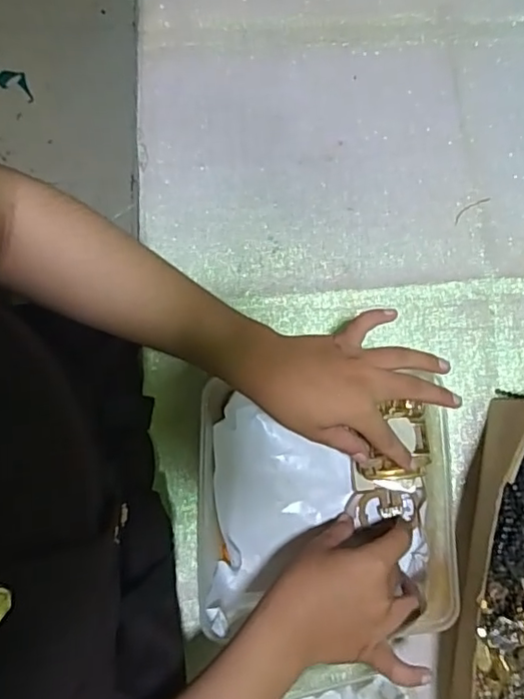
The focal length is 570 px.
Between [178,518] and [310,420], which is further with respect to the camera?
[178,518]

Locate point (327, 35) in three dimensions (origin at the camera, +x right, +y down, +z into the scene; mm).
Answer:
(68, -325, 551)

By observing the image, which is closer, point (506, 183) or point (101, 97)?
point (506, 183)

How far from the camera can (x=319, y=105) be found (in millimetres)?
545

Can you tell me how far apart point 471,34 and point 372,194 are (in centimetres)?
20.4

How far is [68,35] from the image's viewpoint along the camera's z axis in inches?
53.32

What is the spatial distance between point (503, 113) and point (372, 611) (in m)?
0.462

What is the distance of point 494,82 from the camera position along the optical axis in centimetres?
53.7

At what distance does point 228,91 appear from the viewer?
55.4 cm

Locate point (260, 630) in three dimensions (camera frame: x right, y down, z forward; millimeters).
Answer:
(1, 179, 395)

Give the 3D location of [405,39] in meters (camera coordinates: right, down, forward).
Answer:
(0.148, -0.321, 0.547)

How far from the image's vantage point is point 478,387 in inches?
20.18

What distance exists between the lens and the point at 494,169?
1.727ft

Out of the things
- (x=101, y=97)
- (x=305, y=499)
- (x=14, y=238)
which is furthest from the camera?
(x=101, y=97)

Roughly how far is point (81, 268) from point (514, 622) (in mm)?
410

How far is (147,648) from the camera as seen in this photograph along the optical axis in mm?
412

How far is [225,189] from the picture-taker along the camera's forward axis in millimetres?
544

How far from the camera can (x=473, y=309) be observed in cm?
51.9

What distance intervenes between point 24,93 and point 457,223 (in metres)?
1.193

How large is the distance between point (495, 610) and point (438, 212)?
1.123ft

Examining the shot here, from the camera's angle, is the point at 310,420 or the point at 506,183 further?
the point at 506,183

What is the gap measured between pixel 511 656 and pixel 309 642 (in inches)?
6.62

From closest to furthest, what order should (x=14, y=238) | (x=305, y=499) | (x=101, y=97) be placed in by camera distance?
(x=14, y=238)
(x=305, y=499)
(x=101, y=97)
